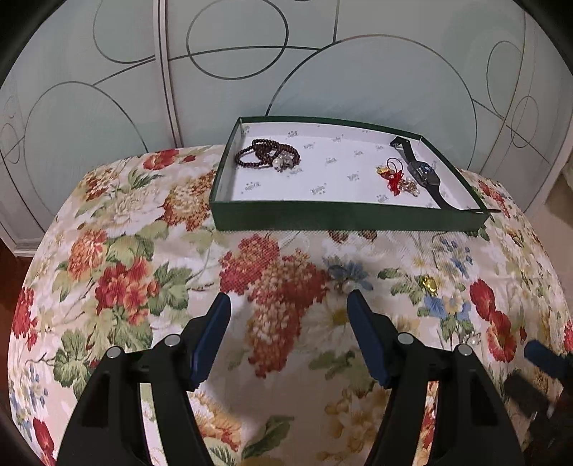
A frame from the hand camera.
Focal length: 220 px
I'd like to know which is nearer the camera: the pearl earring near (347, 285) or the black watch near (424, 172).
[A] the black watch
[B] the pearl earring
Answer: B
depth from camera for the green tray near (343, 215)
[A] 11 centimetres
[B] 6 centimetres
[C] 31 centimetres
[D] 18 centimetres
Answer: D
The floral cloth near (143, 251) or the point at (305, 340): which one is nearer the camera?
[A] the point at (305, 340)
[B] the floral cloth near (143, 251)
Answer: A
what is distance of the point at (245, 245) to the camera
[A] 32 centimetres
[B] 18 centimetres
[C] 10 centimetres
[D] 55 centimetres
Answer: B
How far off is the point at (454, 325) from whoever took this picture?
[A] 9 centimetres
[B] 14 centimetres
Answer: B
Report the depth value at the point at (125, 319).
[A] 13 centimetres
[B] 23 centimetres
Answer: A
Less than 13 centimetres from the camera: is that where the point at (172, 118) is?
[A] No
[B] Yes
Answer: A
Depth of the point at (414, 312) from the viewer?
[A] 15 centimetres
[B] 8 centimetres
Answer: A
